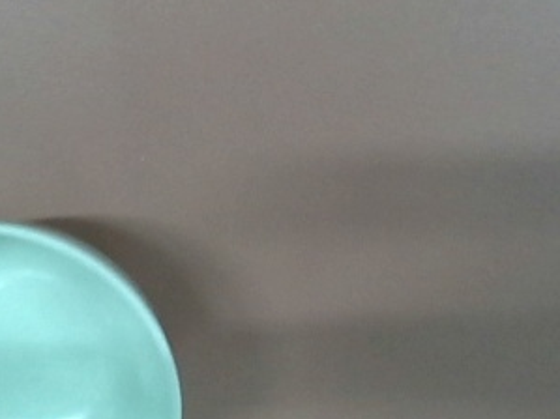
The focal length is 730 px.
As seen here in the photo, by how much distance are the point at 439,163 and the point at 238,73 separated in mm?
86

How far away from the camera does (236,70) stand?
278 mm

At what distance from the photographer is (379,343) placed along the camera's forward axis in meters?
0.306

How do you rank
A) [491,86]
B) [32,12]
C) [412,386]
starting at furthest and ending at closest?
[412,386]
[491,86]
[32,12]

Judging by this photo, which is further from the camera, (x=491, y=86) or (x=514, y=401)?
(x=514, y=401)

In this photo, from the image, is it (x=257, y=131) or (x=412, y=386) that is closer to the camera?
(x=257, y=131)

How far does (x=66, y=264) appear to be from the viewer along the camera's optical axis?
0.278 meters

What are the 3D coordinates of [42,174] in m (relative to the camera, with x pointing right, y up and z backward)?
(-0.095, 0.014, -0.281)

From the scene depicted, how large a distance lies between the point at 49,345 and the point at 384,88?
17.0 centimetres

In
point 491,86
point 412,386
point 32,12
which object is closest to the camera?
point 32,12

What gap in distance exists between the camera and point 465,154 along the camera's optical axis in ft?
0.958

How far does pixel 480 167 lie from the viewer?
0.294 metres

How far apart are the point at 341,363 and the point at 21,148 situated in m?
0.158

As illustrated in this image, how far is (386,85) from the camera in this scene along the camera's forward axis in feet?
0.931

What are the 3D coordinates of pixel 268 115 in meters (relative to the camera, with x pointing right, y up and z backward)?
(-0.005, 0.037, -0.283)

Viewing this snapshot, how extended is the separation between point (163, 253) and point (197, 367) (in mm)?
51

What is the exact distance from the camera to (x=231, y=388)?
30.6 centimetres

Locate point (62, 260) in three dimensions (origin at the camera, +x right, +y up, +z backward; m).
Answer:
(-0.085, -0.020, -0.276)

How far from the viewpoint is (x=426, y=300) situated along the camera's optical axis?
304 mm

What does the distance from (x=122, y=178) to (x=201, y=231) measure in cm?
3.8

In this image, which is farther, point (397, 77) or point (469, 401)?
point (469, 401)

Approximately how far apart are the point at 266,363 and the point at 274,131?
97mm

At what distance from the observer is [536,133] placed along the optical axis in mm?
293
